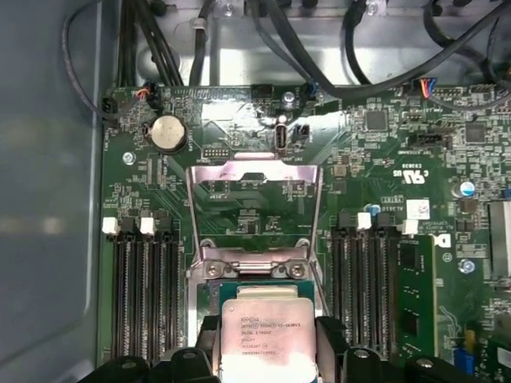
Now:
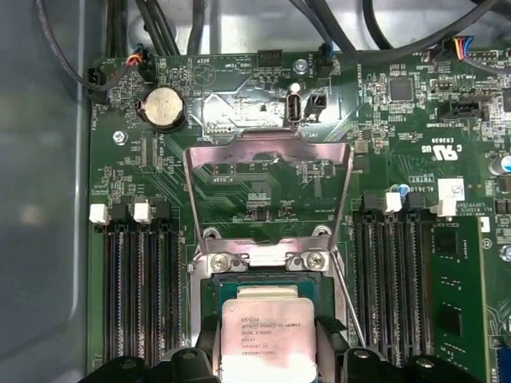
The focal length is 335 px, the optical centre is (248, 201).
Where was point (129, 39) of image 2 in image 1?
[138, 68]
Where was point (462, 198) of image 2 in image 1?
[427, 217]
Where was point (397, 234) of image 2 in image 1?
[369, 248]
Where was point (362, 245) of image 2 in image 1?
[338, 257]
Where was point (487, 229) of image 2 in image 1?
[448, 245]
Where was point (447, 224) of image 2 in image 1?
[409, 241]
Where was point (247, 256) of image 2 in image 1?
[238, 264]
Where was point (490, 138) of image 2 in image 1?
[453, 164]
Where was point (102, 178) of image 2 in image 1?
[113, 193]
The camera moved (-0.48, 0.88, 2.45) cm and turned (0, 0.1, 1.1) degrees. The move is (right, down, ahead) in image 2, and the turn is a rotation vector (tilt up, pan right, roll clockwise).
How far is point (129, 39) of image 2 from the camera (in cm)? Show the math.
In image 1: (138, 68)
Lens distortion: small
With the camera's turn undone = (138, 68) rotated by (0, -0.1, -1.1) degrees = (135, 70)
Disparity in y = 70 − 39 = 31 px
Pixels from centre = 70 − 201 = -131 px
Depth = (focal length × move down − pixels from centre × move ahead) / disparity = (335 × 0.88 − (-131) × 2.45) / 31 = (294.8 − (-320.95)) / 31 = 615.75 / 31 = 19.9 cm
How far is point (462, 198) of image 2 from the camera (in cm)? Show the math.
In image 1: (427, 217)
Lens distortion: small
With the camera's turn undone = (427, 217) rotated by (0, -0.1, -1.1) degrees = (427, 214)
Disparity in x = 427 − 462 = -35 px
Pixels from centre = 427 − 248 = 179 px
Depth = (focal length × move right − pixels from centre × move ahead) / disparity = (335 × (-0.48) − 179 × 2.45) / (-35) = (-160.8 − 438.55) / (-35) = -599.35 / (-35) = 17.1 cm
